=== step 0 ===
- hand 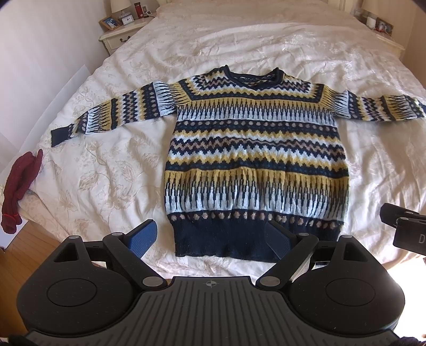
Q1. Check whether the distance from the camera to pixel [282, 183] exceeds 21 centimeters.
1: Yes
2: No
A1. 1

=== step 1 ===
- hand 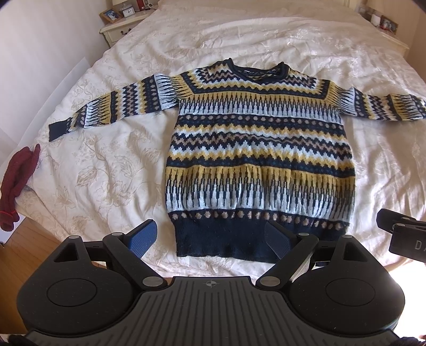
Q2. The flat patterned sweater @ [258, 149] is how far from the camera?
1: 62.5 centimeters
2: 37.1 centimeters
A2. 2

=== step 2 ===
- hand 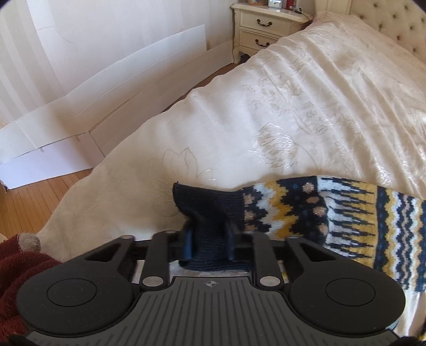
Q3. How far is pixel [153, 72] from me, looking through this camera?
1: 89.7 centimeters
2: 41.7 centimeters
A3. 1

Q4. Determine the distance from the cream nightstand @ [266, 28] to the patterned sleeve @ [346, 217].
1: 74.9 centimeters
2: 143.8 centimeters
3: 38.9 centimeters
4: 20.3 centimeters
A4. 2

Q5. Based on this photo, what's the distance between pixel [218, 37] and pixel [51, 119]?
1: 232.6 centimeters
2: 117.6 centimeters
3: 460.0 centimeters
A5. 2

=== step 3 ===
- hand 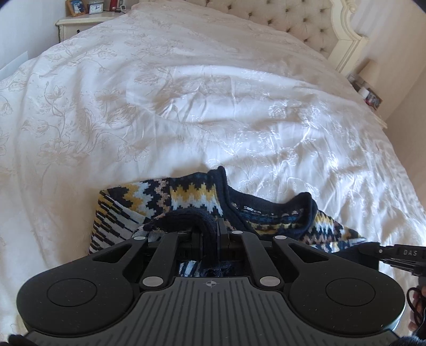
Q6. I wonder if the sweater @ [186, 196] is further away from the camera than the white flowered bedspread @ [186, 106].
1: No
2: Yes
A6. 1

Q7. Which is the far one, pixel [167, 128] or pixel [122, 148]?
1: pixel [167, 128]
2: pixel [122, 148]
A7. 1

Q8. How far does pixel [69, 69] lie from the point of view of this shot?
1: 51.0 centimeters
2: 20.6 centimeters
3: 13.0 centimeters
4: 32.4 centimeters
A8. 4

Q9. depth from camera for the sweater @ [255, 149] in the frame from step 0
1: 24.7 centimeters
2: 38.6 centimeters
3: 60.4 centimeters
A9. 2

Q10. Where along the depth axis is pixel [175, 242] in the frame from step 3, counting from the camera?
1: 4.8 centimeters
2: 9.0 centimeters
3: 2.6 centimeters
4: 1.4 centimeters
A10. 2

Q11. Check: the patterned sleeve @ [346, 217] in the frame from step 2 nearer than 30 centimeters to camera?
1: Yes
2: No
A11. 1

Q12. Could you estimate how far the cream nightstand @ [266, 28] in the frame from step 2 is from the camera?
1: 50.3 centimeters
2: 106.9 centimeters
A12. 2

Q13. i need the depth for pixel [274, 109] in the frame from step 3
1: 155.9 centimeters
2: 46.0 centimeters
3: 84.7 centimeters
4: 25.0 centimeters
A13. 2

